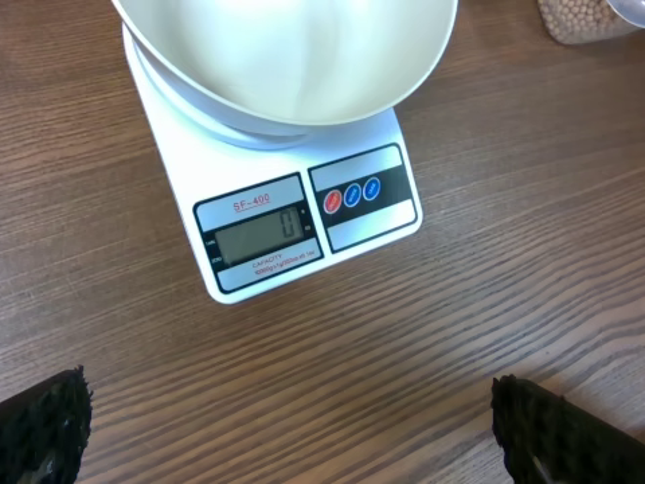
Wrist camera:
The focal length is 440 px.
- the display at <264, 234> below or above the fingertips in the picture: above
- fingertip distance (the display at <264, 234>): 16.9 centimetres
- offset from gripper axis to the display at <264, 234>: left 2.2 centimetres, down 3.7 centimetres
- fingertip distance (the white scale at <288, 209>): 17.7 centimetres
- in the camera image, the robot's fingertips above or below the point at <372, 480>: above
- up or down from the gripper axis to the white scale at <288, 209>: down
